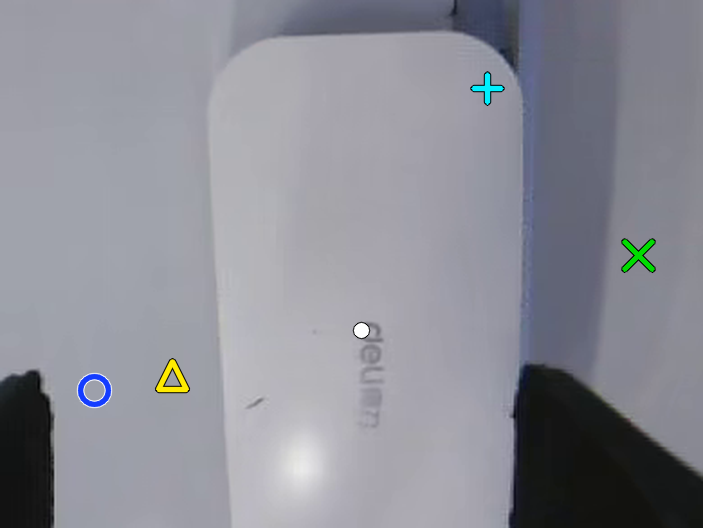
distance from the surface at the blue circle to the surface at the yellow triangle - 2 cm
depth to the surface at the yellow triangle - 21 cm
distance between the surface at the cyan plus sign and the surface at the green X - 7 cm
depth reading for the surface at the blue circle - 21 cm
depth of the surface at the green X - 22 cm
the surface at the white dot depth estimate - 18 cm
